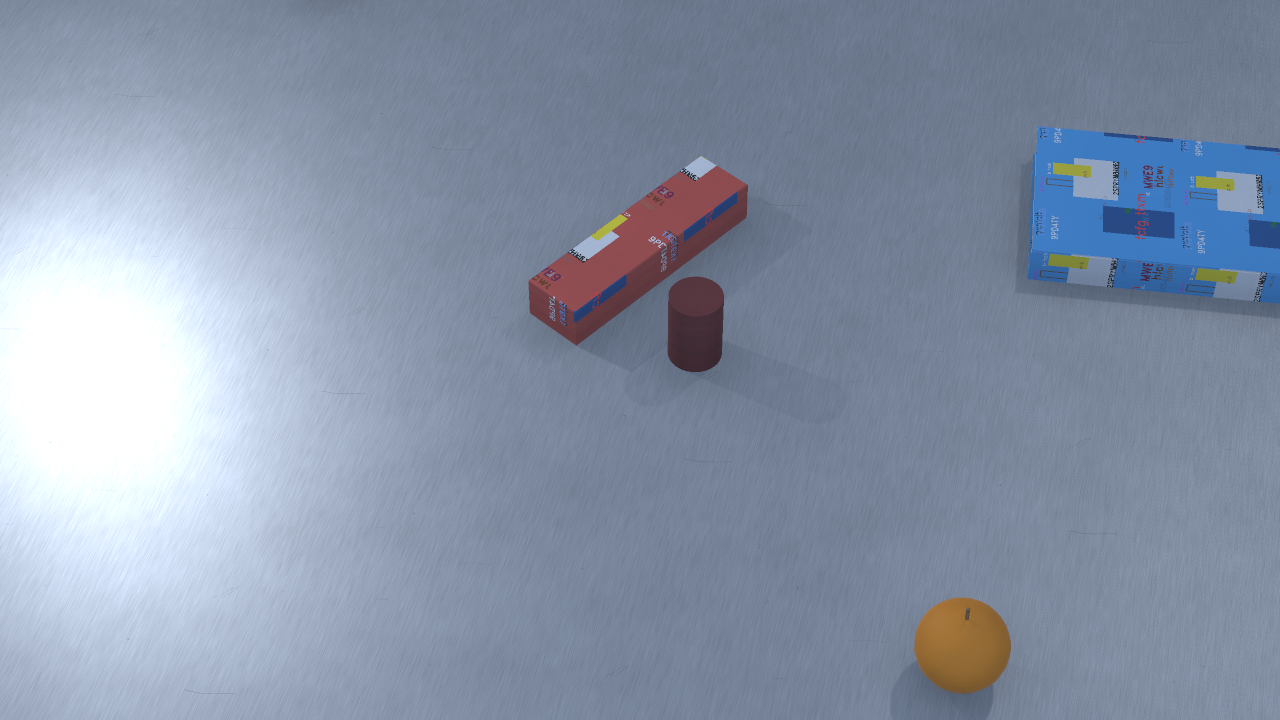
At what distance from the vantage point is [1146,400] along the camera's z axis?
67.36 inches

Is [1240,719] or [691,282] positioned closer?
[1240,719]

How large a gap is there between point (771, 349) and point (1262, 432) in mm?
349

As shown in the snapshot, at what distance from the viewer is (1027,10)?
6.588 ft

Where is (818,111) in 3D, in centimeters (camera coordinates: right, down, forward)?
(14.2, -19.7, 192.2)

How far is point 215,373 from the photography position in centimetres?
172.9

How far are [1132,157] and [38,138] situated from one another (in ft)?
2.786

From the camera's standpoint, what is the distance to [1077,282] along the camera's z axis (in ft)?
5.869

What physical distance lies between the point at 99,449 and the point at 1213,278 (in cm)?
80.8

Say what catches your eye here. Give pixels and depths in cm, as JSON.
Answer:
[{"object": "cylinder", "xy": [695, 324], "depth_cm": 169.4}]

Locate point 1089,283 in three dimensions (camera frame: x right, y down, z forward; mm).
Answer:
(332, -57, 1788)

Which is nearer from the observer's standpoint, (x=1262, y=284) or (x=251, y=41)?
(x=1262, y=284)

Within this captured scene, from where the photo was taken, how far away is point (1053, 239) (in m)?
1.781

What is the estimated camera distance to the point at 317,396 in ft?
5.622

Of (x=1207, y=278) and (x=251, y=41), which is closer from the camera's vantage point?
(x=1207, y=278)

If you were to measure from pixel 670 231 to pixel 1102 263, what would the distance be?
0.317 m

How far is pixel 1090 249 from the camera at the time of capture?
1.773m

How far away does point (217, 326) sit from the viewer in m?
1.760
